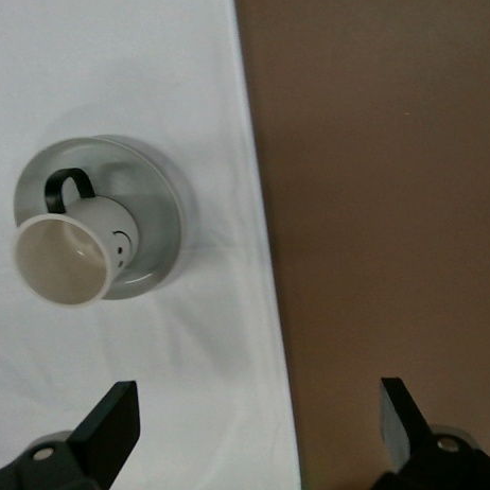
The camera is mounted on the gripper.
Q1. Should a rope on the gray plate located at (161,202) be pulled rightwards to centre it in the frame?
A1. yes

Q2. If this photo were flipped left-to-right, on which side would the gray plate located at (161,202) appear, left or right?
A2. right

